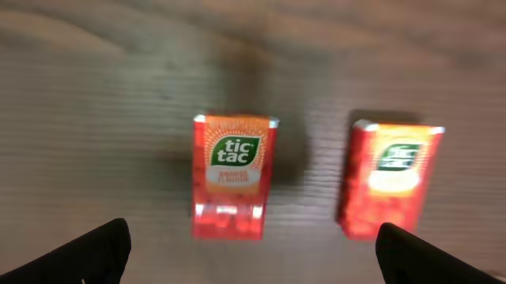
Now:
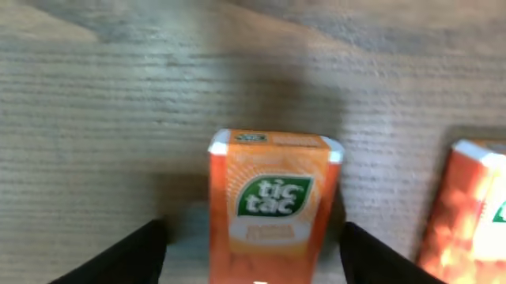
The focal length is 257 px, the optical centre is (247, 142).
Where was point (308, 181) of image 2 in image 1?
[257, 140]
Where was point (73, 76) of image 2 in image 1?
[103, 73]
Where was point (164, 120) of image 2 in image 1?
[163, 104]
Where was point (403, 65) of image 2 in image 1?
[318, 70]
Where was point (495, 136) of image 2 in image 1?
[381, 117]
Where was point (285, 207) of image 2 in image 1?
[242, 158]
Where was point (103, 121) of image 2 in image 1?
[121, 105]
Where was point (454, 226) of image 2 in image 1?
[357, 176]
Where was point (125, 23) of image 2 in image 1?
[141, 39]
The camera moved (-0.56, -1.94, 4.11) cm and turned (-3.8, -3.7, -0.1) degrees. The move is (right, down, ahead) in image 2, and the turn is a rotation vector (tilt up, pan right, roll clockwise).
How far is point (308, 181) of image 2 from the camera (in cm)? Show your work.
Match in image 1: (257, 140)
Lens distortion: small
With the camera's turn undone = (257, 140) rotated by (3.8, 3.7, 0.1) degrees = (274, 123)
Shift in y = 123 − 181 = -58 px
Pixels from centre = 123 − 142 = -19 px
Depth = (focal length × move down − pixels from centre × move ahead) / shift = (257 × (-1.94) − (-19) × 4.11) / (-58) = (-498.58 − (-78.09)) / (-58) = -420.49 / (-58) = 7.2 cm
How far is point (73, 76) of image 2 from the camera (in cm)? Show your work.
Match in image 1: (103, 73)
Lens distortion: small
With the camera's turn undone = (103, 73) rotated by (3.8, 3.7, 0.1) degrees = (122, 57)
Shift in x = 122 − 73 = 49 px
Pixels from centre = 122 − 247 = -125 px
Depth = (focal length × move right − pixels from centre × move ahead) / shift = (257 × (-0.56) − (-125) × 4.11) / 49 = (-143.92 − (-513.75)) / 49 = 369.83 / 49 = 7.5 cm
